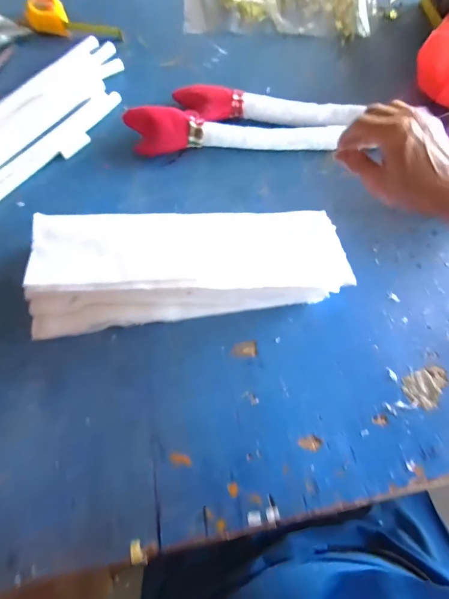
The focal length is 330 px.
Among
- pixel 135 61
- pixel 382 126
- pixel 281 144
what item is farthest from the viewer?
pixel 135 61

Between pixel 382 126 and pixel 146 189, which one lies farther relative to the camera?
pixel 146 189

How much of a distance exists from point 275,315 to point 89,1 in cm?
66.7

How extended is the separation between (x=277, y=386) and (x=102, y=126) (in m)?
0.446

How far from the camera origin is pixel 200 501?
1.092 feet

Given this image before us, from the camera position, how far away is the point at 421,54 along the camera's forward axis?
543 mm

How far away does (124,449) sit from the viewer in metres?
0.349

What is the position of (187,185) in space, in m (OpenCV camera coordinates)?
(-0.054, -0.166, 0.486)

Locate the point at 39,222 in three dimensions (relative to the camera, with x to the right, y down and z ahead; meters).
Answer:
(-0.207, -0.086, 0.375)

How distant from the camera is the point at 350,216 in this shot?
0.464 m

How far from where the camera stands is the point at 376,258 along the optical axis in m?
0.452

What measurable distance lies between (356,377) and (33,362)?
0.374 meters

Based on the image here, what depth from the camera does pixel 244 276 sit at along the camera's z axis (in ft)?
1.248

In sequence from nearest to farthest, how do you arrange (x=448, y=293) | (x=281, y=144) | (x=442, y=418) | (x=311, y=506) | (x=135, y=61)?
1. (x=311, y=506)
2. (x=442, y=418)
3. (x=448, y=293)
4. (x=281, y=144)
5. (x=135, y=61)

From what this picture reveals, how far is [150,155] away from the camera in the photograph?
491mm

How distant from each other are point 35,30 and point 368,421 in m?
0.772

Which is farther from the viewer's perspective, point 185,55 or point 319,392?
point 185,55

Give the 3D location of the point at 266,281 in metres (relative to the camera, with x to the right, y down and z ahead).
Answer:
(0.048, -0.021, 0.383)

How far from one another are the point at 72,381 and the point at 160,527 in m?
0.177

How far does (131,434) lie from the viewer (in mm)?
355

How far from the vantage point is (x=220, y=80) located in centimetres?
58.0

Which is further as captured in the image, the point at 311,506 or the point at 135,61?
the point at 135,61

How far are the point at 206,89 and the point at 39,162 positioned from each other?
0.866 feet
